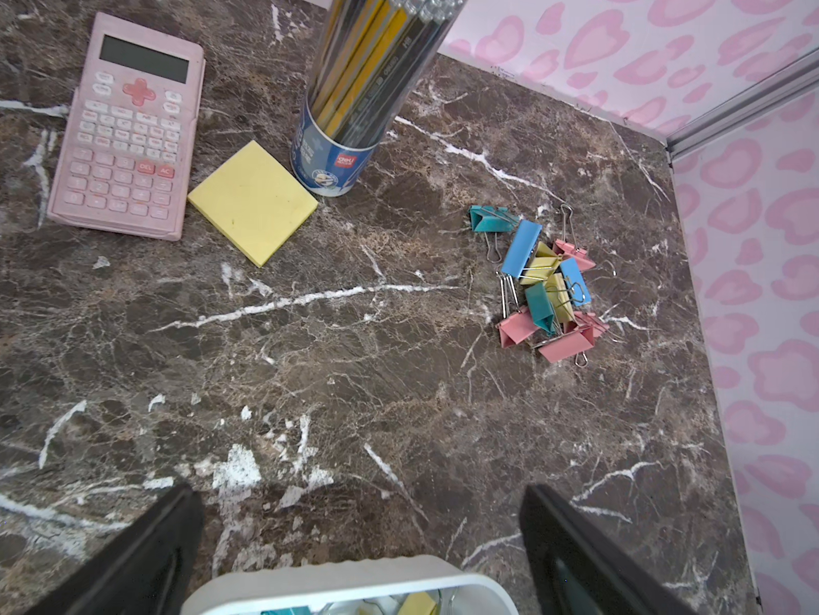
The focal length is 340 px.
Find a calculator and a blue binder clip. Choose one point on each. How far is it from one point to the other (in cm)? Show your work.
Calculator: at (125, 157), depth ≈ 25.4 cm
Blue binder clip: at (490, 219), depth ≈ 36.8 cm
Difference in the image plane ≈ 31.3 cm
Depth difference = 36.8 − 25.4 = 11.4 cm
Distance = √(difference in the image plane² + depth difference²) = √(31.3² + 11.4²) = 33.3 cm
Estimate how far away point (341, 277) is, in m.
0.313
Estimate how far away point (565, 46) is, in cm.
45.5
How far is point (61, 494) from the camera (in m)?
0.216
